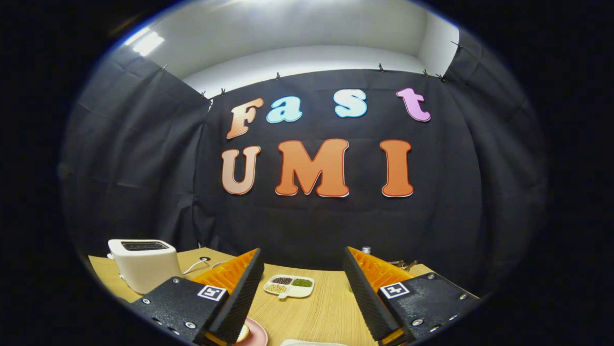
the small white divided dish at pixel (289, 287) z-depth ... 425 mm
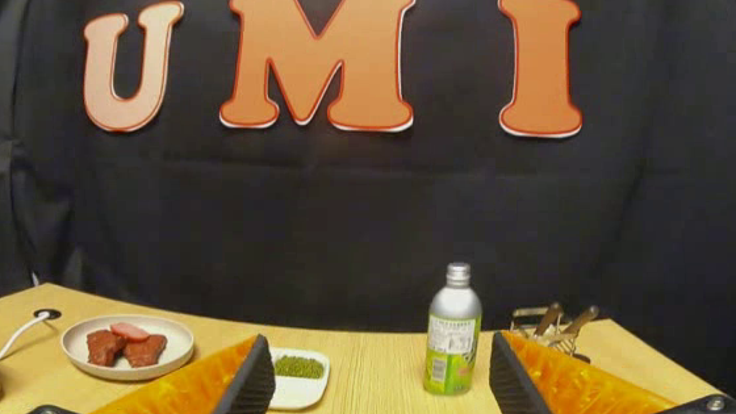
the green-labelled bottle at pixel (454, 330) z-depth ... 448 mm
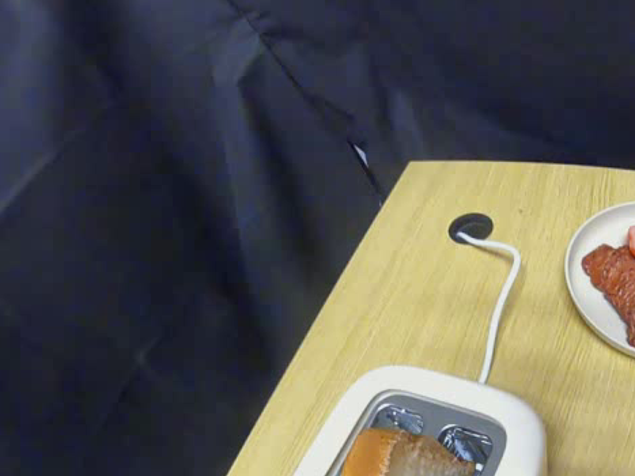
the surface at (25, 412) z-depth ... 578 mm
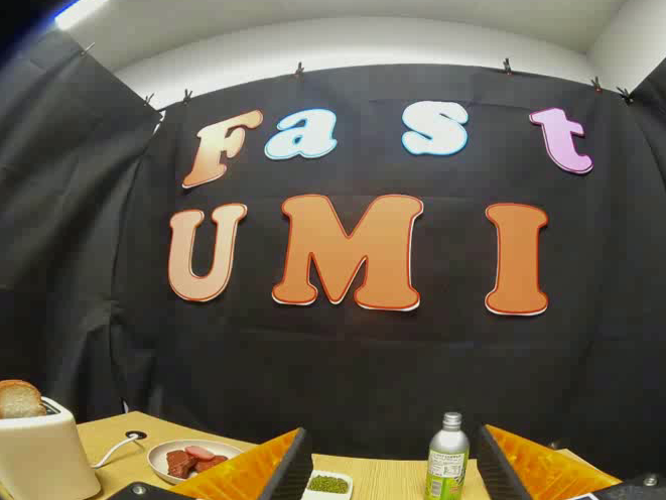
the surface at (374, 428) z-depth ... 661 mm
